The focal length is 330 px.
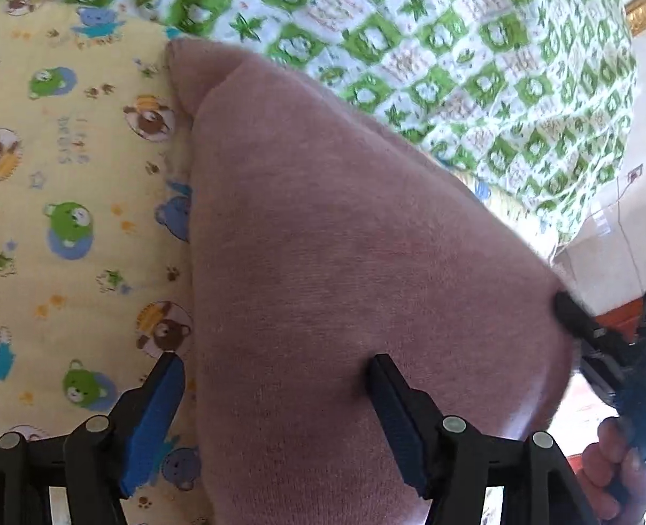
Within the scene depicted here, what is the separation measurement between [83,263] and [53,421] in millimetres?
71

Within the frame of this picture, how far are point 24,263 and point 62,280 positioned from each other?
0.022 m

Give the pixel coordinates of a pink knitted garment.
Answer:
(336, 287)

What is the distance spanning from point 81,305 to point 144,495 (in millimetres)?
90

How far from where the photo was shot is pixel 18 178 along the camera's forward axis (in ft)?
0.337

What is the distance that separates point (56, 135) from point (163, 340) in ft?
0.389

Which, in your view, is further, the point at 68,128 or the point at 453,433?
the point at 68,128

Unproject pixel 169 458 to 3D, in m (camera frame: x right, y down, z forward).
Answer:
(-0.064, 0.086, 0.113)

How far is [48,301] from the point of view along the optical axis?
0.102 metres

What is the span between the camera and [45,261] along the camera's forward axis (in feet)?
0.344

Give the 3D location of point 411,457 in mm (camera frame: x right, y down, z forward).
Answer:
(25, 50, 73)

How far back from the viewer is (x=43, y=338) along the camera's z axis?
98 millimetres

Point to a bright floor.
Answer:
(645, 180)

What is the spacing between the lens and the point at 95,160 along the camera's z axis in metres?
0.125

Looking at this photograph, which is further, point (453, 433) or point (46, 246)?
point (46, 246)

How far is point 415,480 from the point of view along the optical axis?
2.66 inches

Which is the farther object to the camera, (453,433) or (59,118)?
(59,118)

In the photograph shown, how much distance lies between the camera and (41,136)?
0.366 feet

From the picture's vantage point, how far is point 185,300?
0.443 feet
